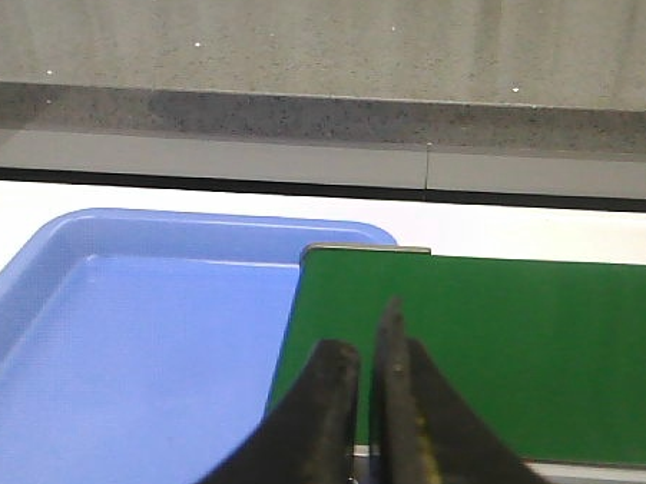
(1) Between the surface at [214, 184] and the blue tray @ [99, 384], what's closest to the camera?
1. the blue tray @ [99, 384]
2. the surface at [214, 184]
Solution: 1
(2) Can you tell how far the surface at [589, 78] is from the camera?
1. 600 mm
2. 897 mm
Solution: 1
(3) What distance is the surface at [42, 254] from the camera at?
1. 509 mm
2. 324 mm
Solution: 1
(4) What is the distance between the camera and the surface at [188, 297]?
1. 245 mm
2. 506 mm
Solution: 2
